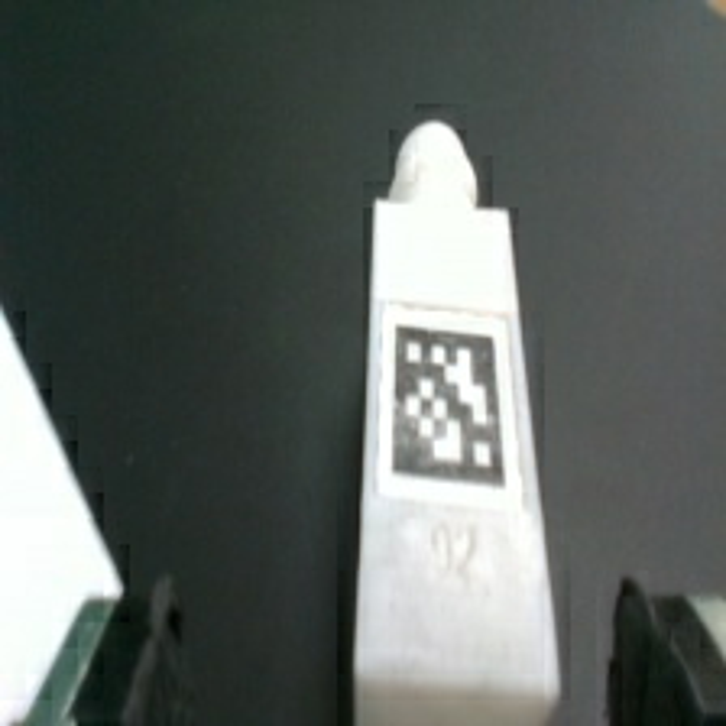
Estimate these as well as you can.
Which sits further from the lens, the single bar at (439, 487) or the round peg at (439, 153)?
The round peg.
Find the true width of the square tag at (445, 406). Round it.
Approx. 1 in.
how far apart the single bar at (439, 487) and the round peg at (439, 153)
Round it.
Approx. 2 in.
Estimate depth: the square tag at (445, 406). Round it.
Approx. 4 in.
